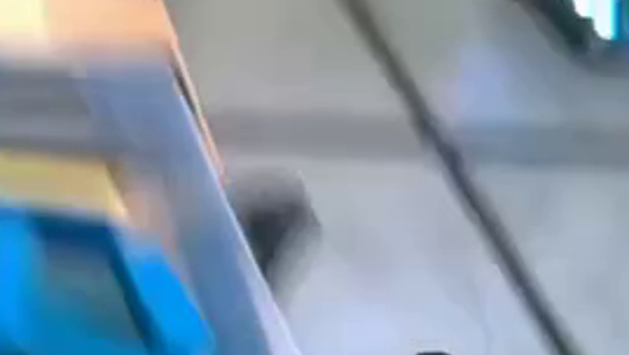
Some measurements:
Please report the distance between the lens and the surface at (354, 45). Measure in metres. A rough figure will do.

2.27 m

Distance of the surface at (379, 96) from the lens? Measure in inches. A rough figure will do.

84 in

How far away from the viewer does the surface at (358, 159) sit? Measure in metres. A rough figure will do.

1.89 m

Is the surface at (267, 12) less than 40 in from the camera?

no

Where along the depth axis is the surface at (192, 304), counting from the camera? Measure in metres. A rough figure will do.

0.33 m

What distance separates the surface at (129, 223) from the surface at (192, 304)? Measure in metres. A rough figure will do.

0.07 m

